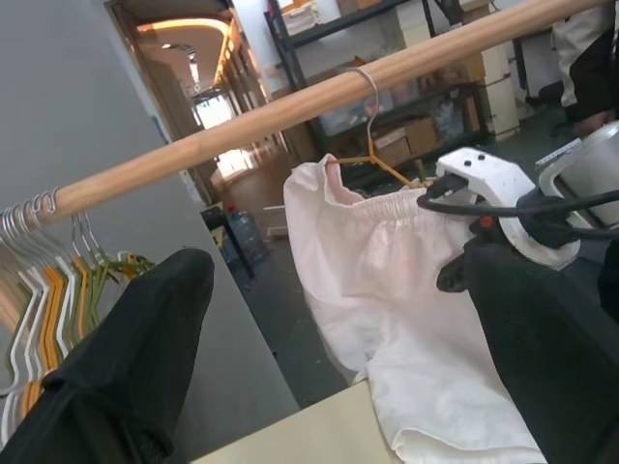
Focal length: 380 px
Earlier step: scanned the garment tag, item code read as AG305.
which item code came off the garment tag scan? The garment tag scan read AG305.
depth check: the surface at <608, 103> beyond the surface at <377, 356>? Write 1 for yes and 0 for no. 1
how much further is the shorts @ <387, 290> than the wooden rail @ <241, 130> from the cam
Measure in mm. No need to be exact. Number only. 111
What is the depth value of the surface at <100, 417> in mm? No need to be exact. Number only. 60
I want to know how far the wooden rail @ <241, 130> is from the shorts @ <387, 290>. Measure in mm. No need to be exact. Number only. 241
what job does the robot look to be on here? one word Hanging
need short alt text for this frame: A pair of white shorts and a bunch of empty hangers on a rail, seen between two dark gripper fingers.
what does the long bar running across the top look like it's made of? light-coloured wood
